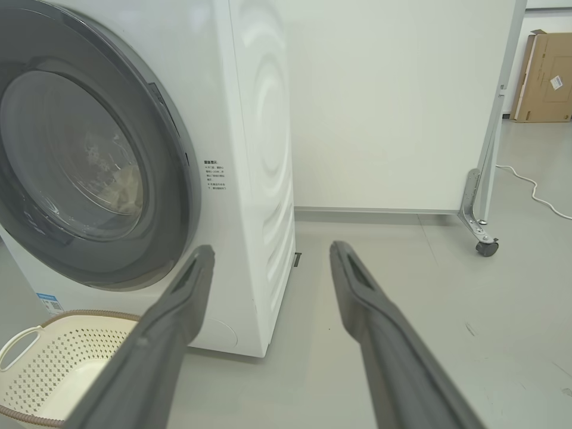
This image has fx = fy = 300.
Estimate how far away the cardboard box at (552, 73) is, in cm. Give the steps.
True size ≈ 62.4 cm
Edge pixels: (541, 122), (563, 32)
Apparent size = √((563 − 541)² + (122 − 32)²) = 93 px
Distance from the camera = focal length × true size / apparent size = 300 × 62.4 / 93 = 201.3 cm
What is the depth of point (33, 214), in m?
0.557
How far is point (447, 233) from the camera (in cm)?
104.4
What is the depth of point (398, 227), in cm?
110.6
